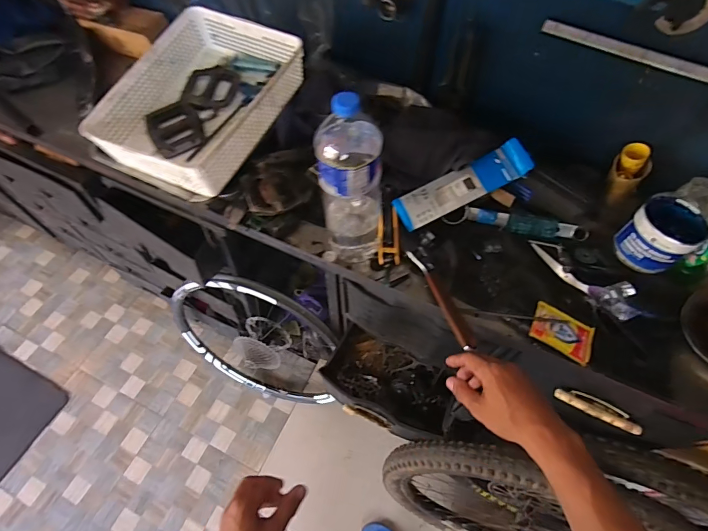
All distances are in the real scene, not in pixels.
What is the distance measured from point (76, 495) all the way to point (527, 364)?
1364 millimetres

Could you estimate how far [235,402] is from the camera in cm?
134.6

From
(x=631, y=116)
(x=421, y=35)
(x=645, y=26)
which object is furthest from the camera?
(x=421, y=35)

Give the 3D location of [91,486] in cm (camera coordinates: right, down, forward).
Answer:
(-81.0, 68.1, 120.6)

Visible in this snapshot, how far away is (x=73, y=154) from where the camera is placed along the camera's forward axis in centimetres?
86.8

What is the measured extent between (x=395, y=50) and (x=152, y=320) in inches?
49.90

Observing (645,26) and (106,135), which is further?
(106,135)

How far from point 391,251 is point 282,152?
279 mm

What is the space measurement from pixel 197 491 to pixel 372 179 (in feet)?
3.83

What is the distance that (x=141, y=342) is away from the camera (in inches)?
56.77

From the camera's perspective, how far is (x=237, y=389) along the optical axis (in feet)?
4.49

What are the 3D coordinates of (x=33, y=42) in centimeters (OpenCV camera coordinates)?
(-74.1, -51.6, 90.4)

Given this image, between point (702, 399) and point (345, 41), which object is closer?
point (702, 399)

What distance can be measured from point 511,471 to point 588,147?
59.9cm

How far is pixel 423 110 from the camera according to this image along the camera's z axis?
2.337 feet

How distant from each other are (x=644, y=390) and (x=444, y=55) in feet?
2.12

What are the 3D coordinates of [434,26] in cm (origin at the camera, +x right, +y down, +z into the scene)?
(14.3, -42.7, 70.0)

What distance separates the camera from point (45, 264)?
156.5 cm

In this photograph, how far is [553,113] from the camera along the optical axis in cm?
68.5

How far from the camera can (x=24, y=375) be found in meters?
1.33

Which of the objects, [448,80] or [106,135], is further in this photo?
[448,80]

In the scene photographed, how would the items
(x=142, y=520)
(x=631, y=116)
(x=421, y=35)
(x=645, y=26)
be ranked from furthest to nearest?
(x=142, y=520), (x=421, y=35), (x=631, y=116), (x=645, y=26)

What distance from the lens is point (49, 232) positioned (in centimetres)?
162.4
